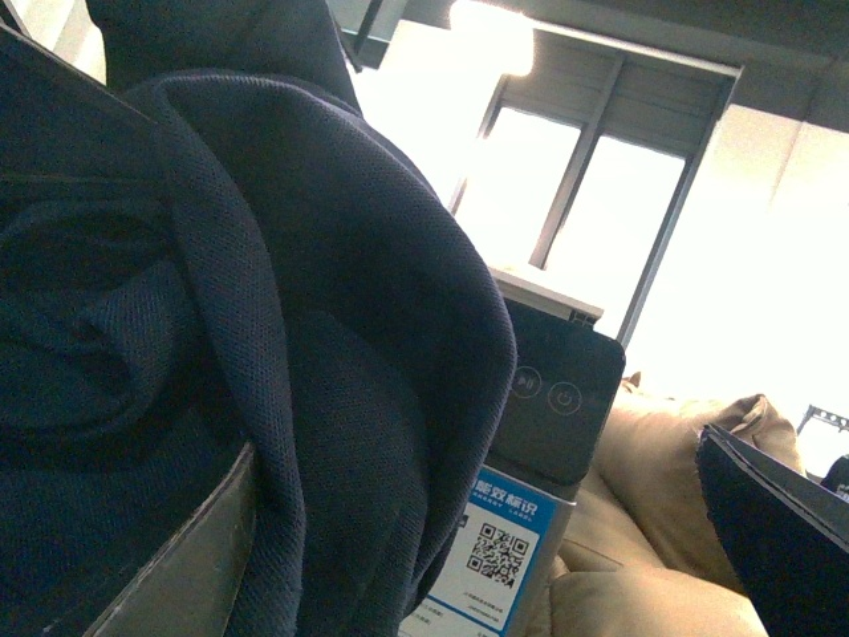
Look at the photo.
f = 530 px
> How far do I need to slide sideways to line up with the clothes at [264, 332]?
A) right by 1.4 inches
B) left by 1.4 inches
B
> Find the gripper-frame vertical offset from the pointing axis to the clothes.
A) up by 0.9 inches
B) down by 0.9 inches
A
